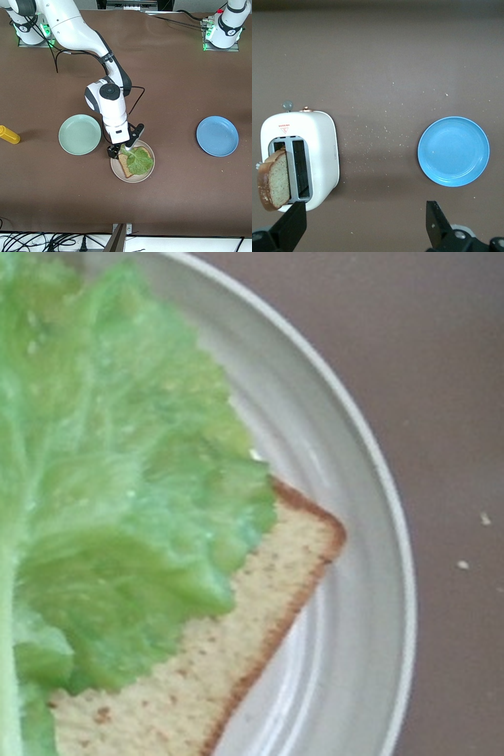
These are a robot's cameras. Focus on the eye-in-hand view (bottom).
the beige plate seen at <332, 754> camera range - 0.21 m.
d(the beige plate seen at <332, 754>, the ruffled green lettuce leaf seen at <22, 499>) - 0.12 m.
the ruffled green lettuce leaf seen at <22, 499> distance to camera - 0.16 m.
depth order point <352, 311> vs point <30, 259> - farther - Point <352, 311>.
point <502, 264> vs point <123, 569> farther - Point <502, 264>.
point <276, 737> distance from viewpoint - 0.22 m.
